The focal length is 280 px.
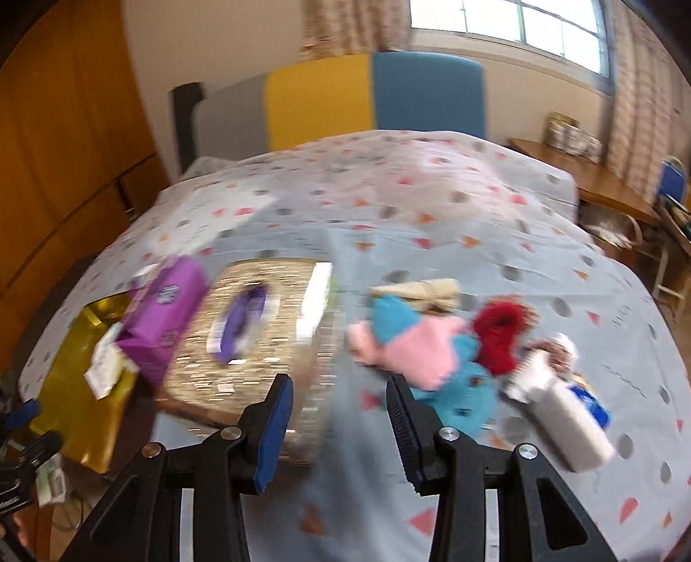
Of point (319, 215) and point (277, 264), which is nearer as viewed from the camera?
point (277, 264)

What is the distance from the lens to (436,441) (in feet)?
0.23

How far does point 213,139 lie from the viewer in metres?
0.93

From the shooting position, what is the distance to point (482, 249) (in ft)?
1.21

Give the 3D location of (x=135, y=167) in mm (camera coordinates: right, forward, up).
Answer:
(-1125, 1080, 654)

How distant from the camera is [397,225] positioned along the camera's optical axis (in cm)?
47.4

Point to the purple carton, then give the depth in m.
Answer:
[165, 317], 0.195 m

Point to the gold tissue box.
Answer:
(255, 339)

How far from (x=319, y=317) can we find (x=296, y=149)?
841 millimetres

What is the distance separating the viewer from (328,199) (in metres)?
0.61

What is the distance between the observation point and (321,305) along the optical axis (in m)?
0.22

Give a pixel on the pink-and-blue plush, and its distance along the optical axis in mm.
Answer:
[428, 352], 214 mm

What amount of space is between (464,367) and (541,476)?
16.5 cm

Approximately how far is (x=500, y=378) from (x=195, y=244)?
0.56 m

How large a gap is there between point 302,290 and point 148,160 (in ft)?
5.24

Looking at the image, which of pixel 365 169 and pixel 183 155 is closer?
pixel 365 169

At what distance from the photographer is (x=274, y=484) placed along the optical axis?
0.19 m

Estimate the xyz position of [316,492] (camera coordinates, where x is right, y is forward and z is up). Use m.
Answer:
(-0.024, 0.182, -0.177)

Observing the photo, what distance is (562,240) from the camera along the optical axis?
15.96 inches

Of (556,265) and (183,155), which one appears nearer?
(556,265)
